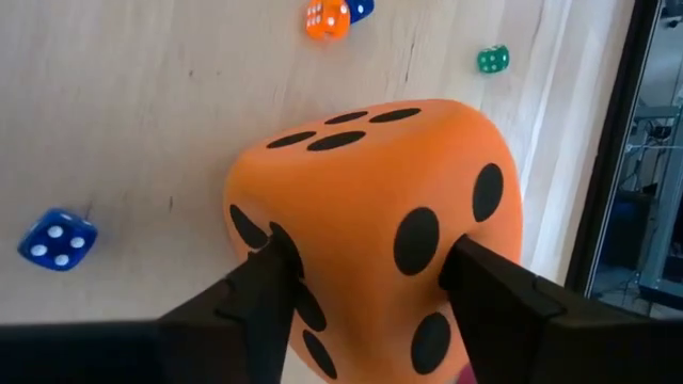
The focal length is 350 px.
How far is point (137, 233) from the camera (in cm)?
10.2
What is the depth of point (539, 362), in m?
0.06
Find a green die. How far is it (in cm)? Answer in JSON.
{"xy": [494, 57], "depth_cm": 18.5}
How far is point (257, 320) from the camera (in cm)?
6.5
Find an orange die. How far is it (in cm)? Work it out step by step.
Pixel: (328, 15)
Opposite edges: (306, 19), (350, 19)
Apparent size = 350 − 306 = 44 px
True size ≈ 1.6 cm
Depth = focal length × true size / apparent size = 350 × 1.6 / 44 = 12.7 cm
